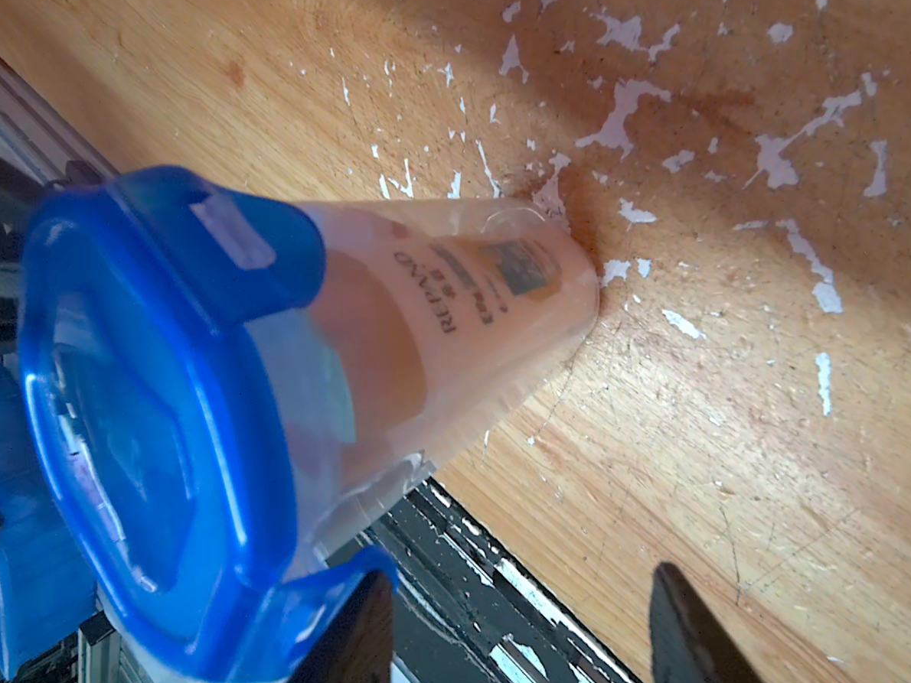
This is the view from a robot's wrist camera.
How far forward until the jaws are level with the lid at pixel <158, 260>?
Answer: 0.3 in.
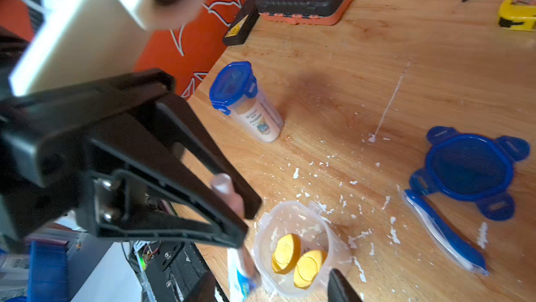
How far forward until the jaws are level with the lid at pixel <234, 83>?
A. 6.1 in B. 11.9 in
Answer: B. 11.9 in
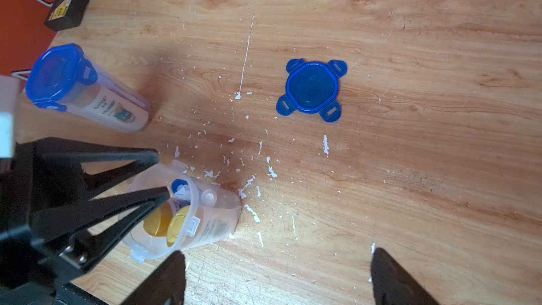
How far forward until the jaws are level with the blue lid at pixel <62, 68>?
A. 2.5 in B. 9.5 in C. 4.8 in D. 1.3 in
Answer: B. 9.5 in
